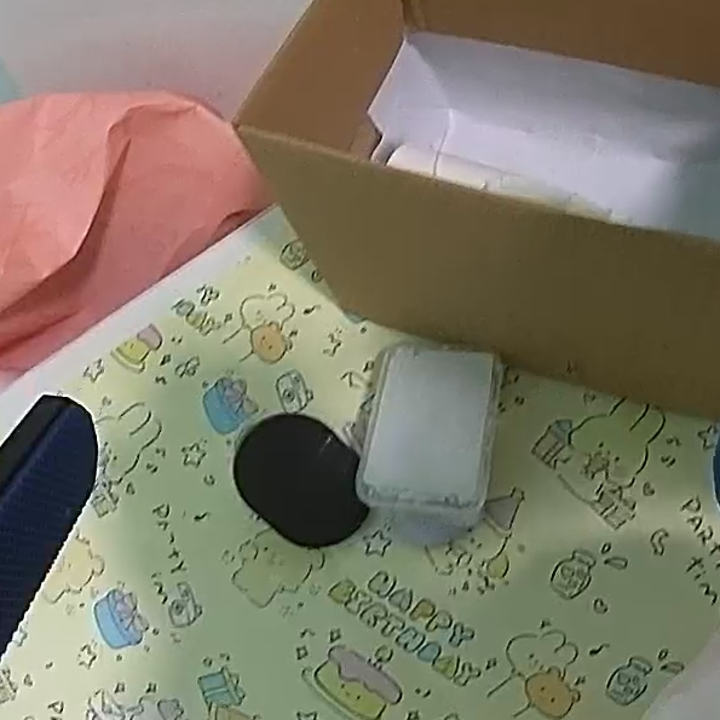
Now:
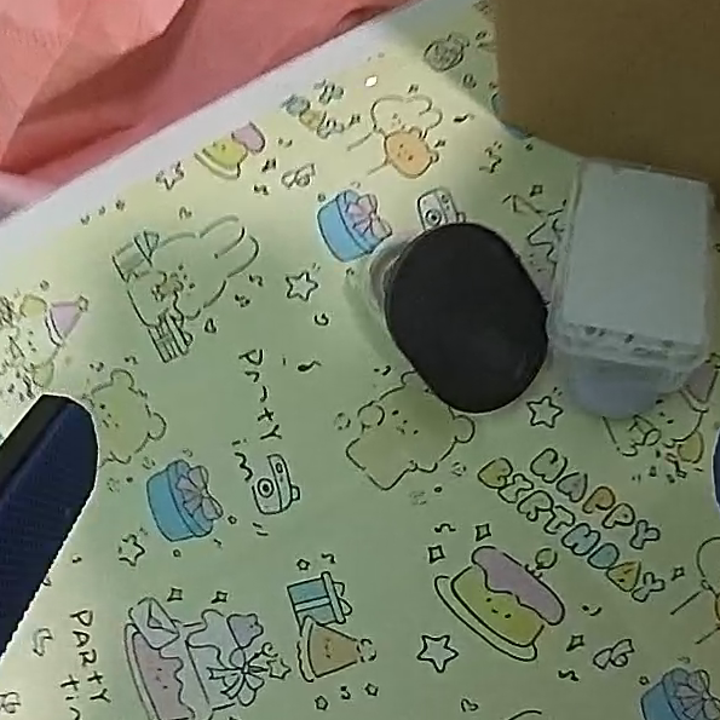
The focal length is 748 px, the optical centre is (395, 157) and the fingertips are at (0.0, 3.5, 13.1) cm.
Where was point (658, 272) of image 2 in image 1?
[446, 435]
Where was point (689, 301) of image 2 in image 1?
[469, 458]
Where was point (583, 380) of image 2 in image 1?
[402, 520]
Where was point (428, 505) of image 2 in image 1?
[294, 616]
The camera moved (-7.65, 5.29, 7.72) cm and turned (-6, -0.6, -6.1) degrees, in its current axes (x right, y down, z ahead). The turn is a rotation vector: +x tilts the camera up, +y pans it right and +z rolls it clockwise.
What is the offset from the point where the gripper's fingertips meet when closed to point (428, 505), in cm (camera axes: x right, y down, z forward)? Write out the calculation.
Match in image 1: (294, 616)
Lens distortion: too large to triangulate
Depth by eye ≈ 24.5 cm
Right of the camera ≈ 1.2 cm
Down from the camera ≈ 12.4 cm
From the fingertips = (right, down, depth) − fingertips = (1.2, 12.4, 24.5) − (0.0, 3.5, 13.1) = (1.2, 8.9, 11.4) cm
Would the fingertips close on that exact spot? no
